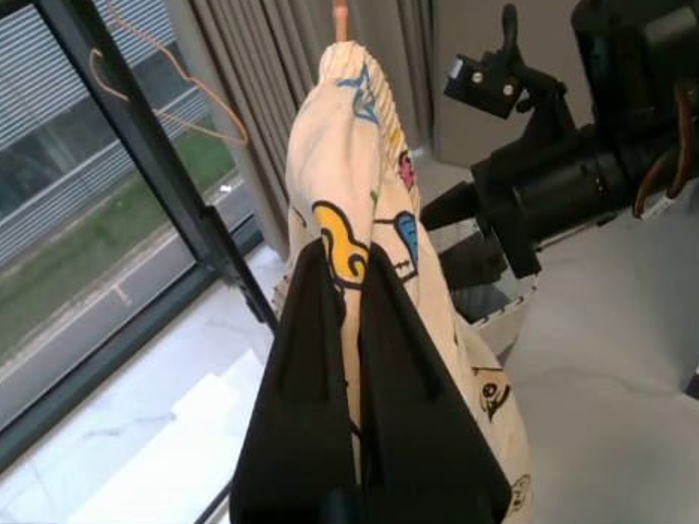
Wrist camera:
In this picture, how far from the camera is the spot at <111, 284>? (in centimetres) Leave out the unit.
150
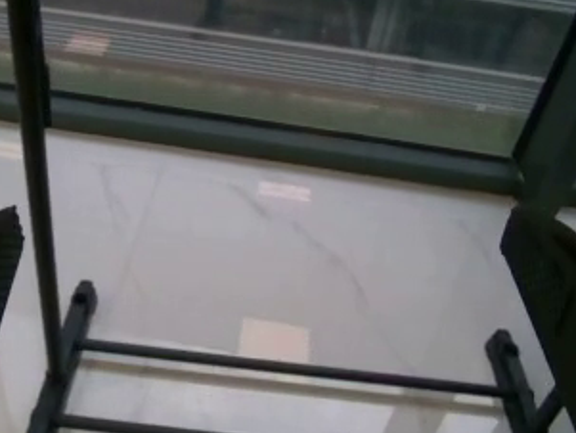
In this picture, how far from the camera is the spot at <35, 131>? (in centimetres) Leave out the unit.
58
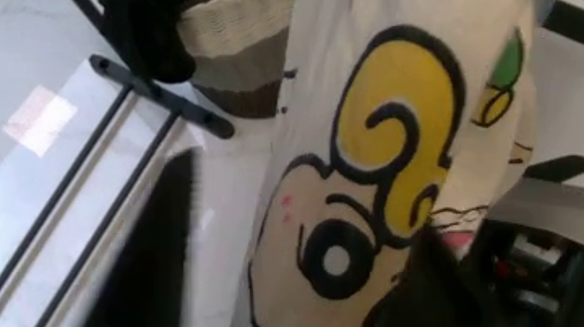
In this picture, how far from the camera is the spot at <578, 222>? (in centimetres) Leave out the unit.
79
